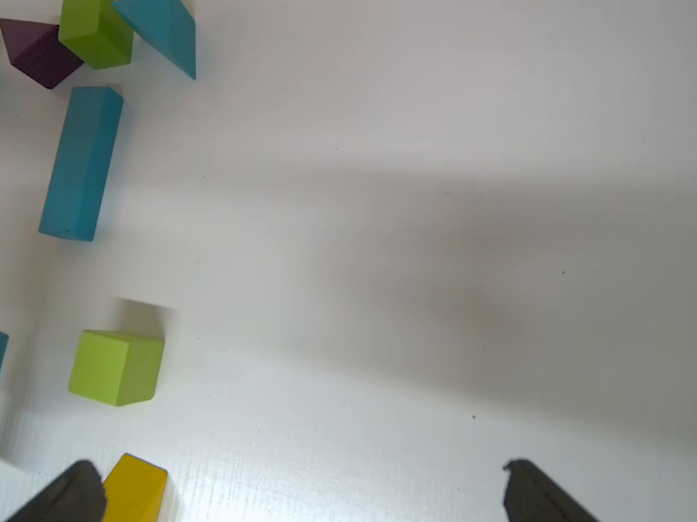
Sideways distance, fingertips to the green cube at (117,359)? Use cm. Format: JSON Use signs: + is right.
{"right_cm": -8.6}
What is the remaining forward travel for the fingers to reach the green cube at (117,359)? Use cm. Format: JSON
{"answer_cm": 9.5}
